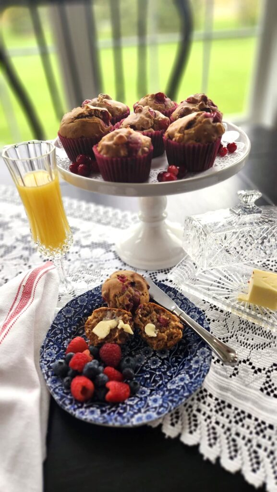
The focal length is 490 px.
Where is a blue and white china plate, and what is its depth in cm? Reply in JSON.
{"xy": [151, 374], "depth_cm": 54.3}
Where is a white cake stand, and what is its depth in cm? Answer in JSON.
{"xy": [153, 202], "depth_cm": 72.8}
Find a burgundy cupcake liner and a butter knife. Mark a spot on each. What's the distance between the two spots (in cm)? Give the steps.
Burgundy cupcake liner: pixel (124, 167), depth: about 62.7 cm
Butter knife: pixel (195, 325), depth: about 56.8 cm
Gap across the image: about 20.9 cm
Depth gap = 62.7 - 56.8 = 5.9 cm
Straight-line distance = sqrt(gap across the image^2 + depth gap^2) = sqrt(20.9^2 + 5.9^2) = 21.7 cm
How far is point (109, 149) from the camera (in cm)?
62.2
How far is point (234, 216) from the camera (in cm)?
68.9
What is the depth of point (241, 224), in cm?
67.4
